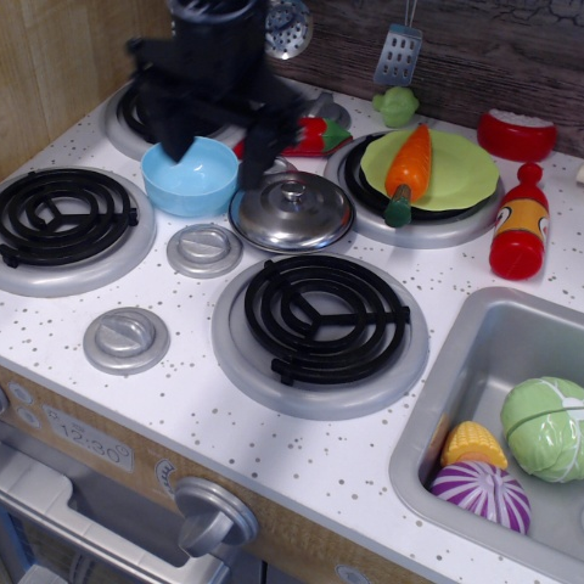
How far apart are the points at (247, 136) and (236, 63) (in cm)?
3.7
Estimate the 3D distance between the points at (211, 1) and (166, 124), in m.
0.088
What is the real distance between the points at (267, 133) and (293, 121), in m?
0.015
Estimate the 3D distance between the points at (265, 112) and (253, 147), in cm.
1.9
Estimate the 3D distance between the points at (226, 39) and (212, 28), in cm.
0.8
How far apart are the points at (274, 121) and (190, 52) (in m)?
0.054
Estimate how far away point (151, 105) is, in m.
0.400
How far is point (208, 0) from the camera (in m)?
0.334
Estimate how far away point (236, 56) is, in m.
0.362
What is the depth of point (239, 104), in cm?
39.3
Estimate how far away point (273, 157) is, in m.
0.420
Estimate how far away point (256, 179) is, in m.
0.405
